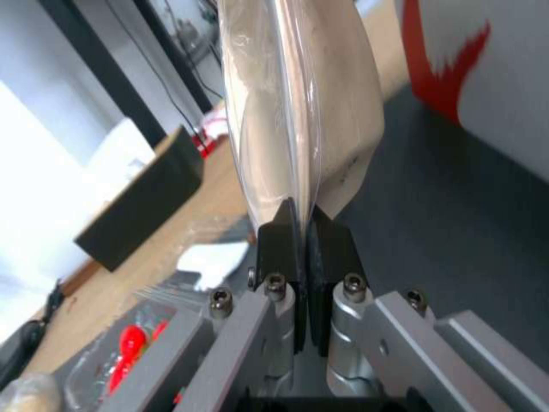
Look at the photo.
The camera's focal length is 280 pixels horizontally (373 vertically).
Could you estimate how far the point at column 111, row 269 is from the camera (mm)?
Around 519 millimeters
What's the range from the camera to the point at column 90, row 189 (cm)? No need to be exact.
Around 51 centimeters
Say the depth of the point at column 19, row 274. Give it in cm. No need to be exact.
Around 63 centimeters
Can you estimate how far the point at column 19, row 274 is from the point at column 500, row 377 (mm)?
Around 859 millimeters
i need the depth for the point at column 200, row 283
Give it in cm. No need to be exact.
Around 31 centimeters
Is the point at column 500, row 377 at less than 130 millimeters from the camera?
Yep
